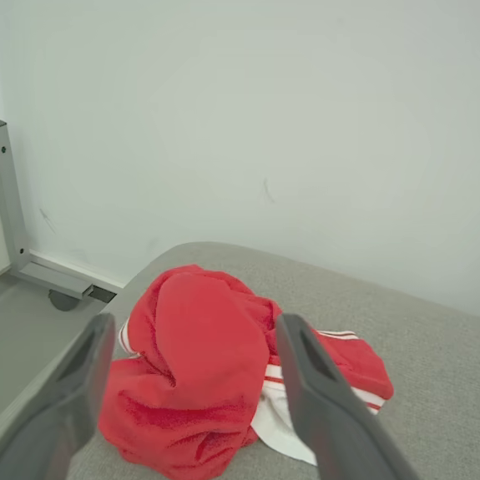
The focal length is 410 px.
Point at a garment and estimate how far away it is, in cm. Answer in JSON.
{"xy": [195, 396], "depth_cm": 23.7}
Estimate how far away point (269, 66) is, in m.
0.532
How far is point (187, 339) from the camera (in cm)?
25.9
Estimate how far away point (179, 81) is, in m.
0.591
